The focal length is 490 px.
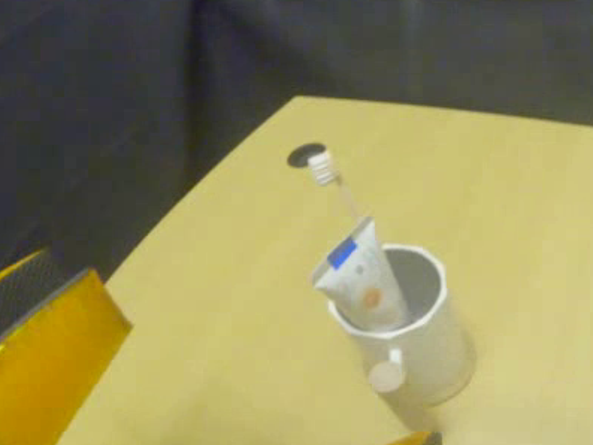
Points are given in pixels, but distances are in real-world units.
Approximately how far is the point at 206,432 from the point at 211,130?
2.596 feet

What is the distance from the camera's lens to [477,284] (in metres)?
0.425

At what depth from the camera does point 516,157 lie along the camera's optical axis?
539 mm

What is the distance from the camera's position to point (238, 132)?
1083 mm

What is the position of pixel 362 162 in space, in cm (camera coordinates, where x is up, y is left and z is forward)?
(8.9, -8.5, 62.9)

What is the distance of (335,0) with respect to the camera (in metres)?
0.711

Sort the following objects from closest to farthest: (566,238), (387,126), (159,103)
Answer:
1. (566,238)
2. (387,126)
3. (159,103)

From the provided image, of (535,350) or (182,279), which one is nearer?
(535,350)

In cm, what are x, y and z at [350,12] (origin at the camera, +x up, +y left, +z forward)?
(37.2, -5.4, 70.8)

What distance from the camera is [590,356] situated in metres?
0.326

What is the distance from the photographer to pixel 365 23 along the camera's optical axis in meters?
0.701

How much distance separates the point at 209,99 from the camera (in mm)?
1033

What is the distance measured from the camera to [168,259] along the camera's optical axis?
618 millimetres

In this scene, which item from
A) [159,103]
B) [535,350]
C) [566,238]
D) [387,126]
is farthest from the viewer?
[159,103]

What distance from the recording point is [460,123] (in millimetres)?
629

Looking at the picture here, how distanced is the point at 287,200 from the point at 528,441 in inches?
16.63

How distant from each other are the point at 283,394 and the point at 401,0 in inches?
23.30

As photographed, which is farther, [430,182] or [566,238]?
[430,182]

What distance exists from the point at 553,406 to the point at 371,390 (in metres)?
0.154

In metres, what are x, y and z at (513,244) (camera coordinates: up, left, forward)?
(-0.025, -0.215, 0.443)

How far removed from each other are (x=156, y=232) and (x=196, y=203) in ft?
0.246

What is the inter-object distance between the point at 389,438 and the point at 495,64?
21.47 inches
